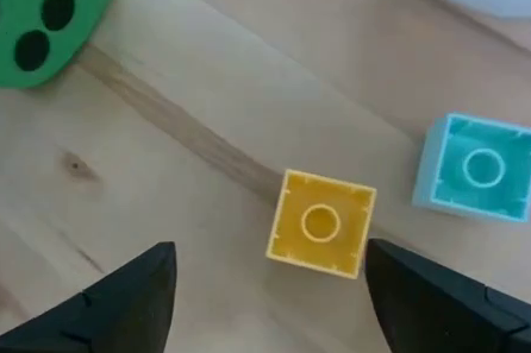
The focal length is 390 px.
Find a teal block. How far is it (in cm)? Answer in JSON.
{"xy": [480, 166], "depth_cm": 13.4}
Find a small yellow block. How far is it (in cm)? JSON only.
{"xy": [322, 222], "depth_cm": 13.7}
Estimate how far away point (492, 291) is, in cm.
7.4
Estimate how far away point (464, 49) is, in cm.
15.7
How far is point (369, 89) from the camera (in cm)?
16.0
